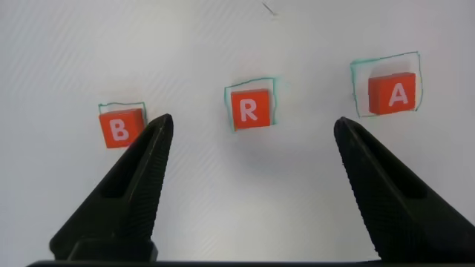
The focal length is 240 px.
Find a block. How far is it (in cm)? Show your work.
Location: (391, 88)
Opposite edges: (391, 75), (393, 112)
Size in the image = sqrt((393 - 391)^2 + (112 - 75)^2) = 37 px
True size ≈ 3.0 cm
Distance from the camera = focal length * true size / size in the image = 240 * 3.0 / 37 = 19.5 cm
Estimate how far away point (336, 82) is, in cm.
20.2
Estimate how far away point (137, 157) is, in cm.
10.0
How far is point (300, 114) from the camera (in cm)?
20.9
